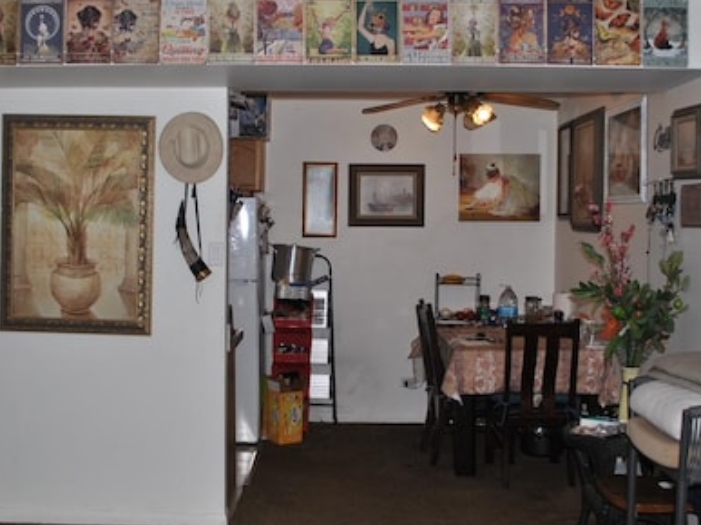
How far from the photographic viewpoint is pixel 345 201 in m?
6.74

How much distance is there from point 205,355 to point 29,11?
1697 mm

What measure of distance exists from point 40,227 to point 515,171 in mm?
3703

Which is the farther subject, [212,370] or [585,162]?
[585,162]

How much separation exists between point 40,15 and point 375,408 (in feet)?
13.1

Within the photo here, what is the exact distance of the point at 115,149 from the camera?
165 inches

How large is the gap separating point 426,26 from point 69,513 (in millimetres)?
2769

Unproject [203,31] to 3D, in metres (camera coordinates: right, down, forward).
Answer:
(-0.60, -0.94, 3.65)

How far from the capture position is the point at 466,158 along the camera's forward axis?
6.74 meters

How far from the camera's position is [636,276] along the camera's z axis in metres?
4.56

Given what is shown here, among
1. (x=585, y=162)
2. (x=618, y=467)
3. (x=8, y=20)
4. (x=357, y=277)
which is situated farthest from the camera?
(x=357, y=277)

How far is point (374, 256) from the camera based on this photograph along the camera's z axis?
6753 millimetres

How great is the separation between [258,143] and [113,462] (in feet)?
8.79

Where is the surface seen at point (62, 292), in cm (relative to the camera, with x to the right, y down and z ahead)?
(-136, 14, 423)

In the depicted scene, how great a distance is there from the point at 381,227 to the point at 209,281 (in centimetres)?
271

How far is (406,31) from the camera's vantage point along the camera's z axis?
362 cm

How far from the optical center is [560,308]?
568 centimetres

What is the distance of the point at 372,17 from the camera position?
361 cm

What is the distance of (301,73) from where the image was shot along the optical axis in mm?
3834

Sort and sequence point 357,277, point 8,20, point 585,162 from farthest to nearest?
point 357,277 → point 585,162 → point 8,20

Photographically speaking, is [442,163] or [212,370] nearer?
[212,370]

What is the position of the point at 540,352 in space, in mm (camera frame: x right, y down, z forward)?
(1070, 506, 5111)

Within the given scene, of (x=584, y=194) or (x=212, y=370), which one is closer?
(x=212, y=370)
